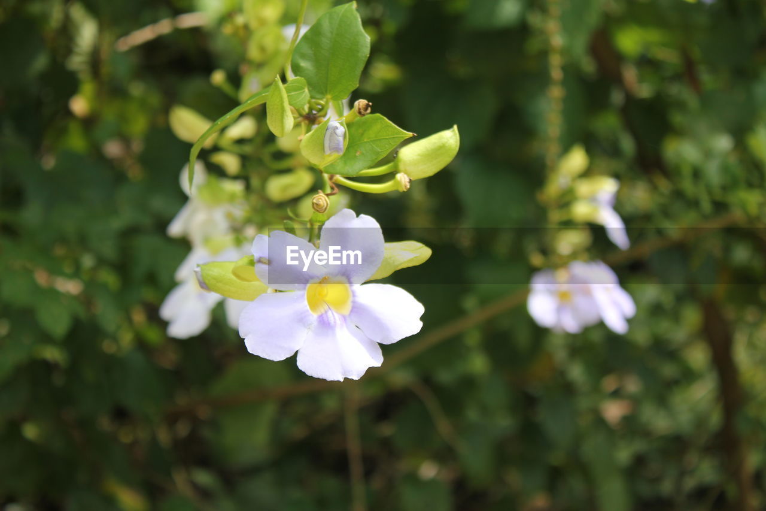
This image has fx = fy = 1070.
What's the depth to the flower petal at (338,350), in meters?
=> Approx. 0.423m.
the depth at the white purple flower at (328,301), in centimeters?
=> Approx. 45.0cm.
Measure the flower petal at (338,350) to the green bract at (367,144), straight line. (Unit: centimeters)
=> Approx. 8.4cm.
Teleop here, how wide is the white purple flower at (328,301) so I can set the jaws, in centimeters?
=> Approx. 7.0cm.
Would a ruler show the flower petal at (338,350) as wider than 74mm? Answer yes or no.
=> No.
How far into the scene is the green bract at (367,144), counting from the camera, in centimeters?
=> Approx. 43.2cm.
